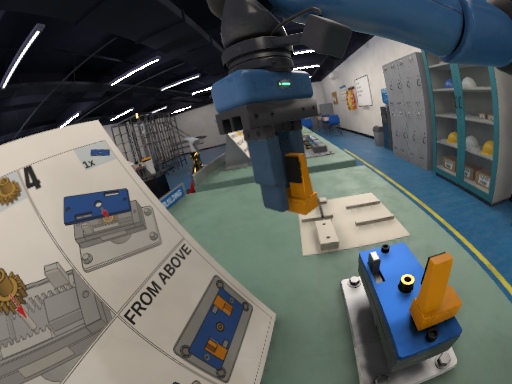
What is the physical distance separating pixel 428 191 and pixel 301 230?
100.00 inches

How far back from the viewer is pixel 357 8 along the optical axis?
0.373 feet

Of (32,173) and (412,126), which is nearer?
(32,173)

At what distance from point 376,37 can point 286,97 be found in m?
5.441

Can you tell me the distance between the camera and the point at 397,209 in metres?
0.369

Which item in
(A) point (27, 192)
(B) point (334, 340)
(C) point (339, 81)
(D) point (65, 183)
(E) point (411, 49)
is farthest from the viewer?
(C) point (339, 81)

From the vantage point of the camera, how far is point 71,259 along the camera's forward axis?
0.321ft

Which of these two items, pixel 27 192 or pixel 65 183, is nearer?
pixel 27 192

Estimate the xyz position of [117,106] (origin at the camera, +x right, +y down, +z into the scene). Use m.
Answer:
(-5.793, -3.576, 7.059)

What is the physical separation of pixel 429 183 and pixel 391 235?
2.761m

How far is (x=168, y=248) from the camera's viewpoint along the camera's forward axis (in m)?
0.171

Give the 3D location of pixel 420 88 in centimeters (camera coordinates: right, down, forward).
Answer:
(236.7, -148.9, 214.6)

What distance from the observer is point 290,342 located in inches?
7.21

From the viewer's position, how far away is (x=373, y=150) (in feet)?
13.992

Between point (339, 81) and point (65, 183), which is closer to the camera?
point (65, 183)

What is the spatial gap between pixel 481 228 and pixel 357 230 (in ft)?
6.467

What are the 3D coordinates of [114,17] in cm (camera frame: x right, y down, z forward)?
(-158.1, -195.0, 141.0)

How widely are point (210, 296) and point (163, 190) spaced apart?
2.632m

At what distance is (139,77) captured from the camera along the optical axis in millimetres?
4129

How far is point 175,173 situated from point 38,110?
5.078 m

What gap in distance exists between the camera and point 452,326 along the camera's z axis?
0.087 metres

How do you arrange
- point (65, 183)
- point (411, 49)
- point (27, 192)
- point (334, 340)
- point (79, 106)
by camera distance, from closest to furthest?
1. point (27, 192)
2. point (65, 183)
3. point (334, 340)
4. point (411, 49)
5. point (79, 106)

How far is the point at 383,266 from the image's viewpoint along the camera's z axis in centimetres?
17.8
